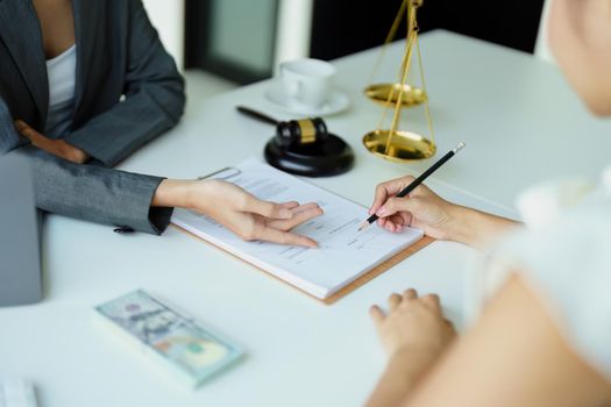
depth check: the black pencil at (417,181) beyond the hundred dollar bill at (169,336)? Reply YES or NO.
YES

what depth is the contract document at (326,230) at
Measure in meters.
1.380 m, roughly.

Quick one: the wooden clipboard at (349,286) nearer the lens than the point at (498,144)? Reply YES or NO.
YES

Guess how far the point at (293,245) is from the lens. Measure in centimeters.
About 134.2 cm from the camera.

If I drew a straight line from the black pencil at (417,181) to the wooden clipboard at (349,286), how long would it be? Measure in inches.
They're about 7.6 in apart.

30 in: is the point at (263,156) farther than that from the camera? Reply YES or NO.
YES

